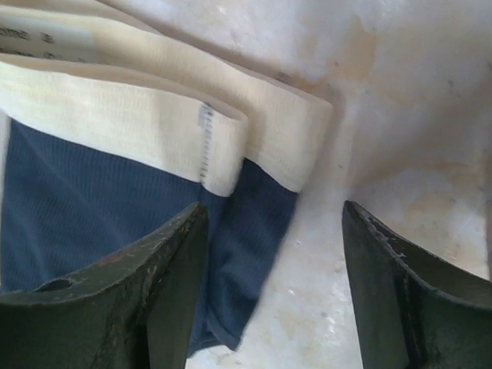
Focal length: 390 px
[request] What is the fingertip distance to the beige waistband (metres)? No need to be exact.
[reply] 0.07 metres
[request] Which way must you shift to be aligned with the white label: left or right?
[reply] left
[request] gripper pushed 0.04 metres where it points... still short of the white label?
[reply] yes
